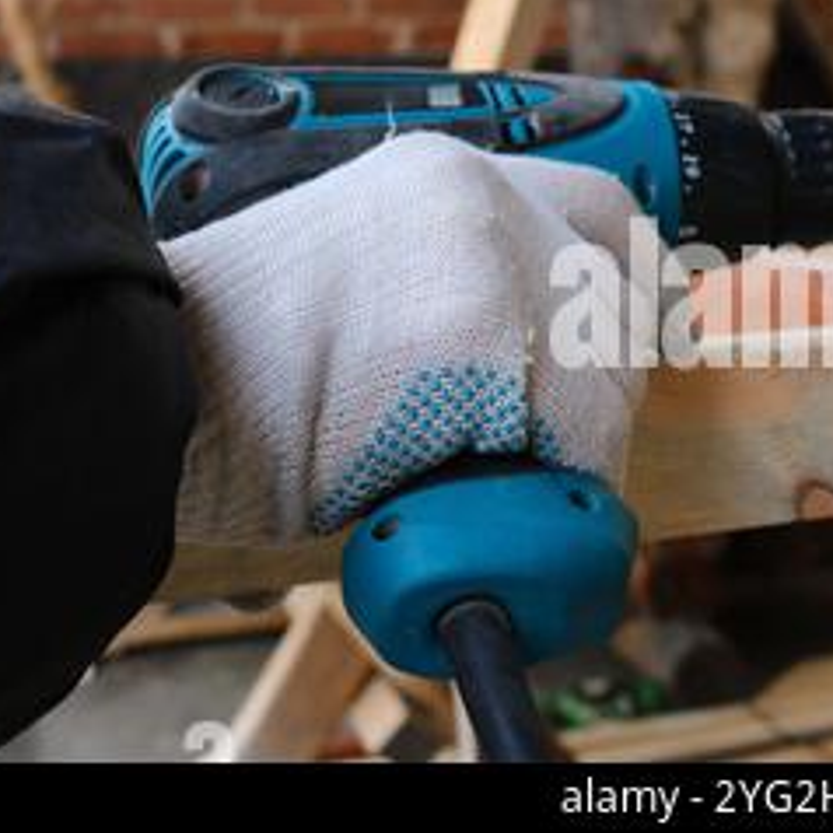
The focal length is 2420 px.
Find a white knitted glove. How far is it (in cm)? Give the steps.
Position in the image: (393, 334)
Edges: (187, 453), (635, 215)
Apparent size = √((635 - 187)² + (453 - 215)²) = 507 px
Actual size ≈ 14.7 cm
Distance from the camera = focal length × actual size / apparent size = 2420 × 14.7 / 507 = 70.2 cm
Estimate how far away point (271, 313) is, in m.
0.699
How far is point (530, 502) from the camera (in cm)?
67.9
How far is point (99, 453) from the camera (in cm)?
62.8
